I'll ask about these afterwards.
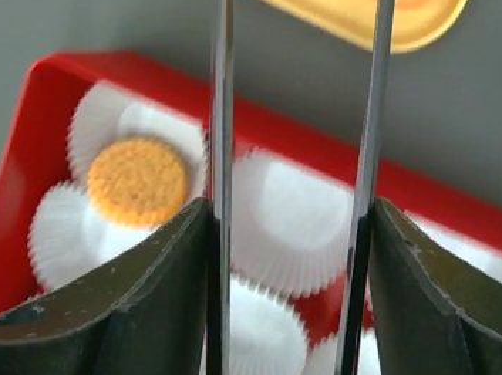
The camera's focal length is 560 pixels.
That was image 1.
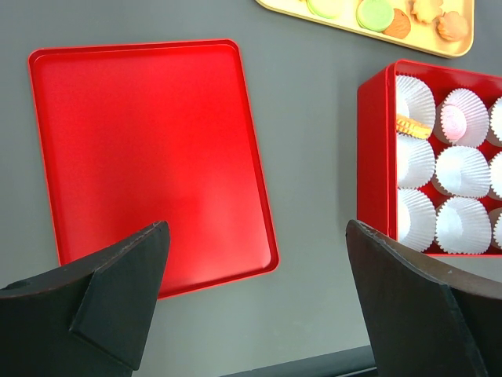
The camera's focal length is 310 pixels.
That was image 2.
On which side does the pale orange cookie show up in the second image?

right

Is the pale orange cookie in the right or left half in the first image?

left

